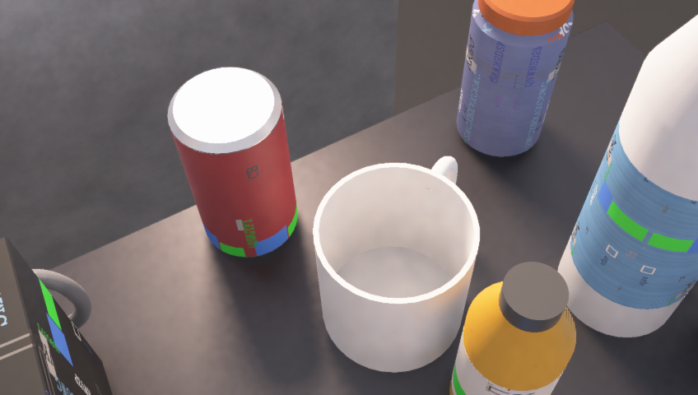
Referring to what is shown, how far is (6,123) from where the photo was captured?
0.830 m

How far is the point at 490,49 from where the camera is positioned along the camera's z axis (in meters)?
0.469

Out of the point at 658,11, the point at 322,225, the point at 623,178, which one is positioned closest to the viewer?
the point at 623,178

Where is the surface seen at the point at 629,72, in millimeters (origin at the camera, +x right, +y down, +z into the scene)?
(226, -101, 598)

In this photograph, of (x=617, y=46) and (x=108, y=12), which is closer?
(x=617, y=46)

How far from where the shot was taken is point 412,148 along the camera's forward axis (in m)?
0.559

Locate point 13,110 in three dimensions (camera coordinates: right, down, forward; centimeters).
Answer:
(-37.2, -9.6, 82.2)

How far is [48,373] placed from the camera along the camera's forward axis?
12.40 inches

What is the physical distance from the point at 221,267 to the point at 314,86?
581 millimetres

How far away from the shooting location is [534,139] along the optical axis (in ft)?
1.783

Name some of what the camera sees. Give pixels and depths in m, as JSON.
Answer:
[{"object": "mug", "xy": [397, 257], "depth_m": 0.500}]

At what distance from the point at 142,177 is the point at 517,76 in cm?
65.9

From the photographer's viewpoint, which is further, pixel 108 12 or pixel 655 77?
pixel 108 12

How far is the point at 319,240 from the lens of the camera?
0.418m

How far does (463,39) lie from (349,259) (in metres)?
1.350

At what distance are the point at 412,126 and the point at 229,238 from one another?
174mm

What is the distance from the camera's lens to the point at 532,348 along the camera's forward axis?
1.140ft

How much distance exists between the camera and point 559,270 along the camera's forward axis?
1.603 feet
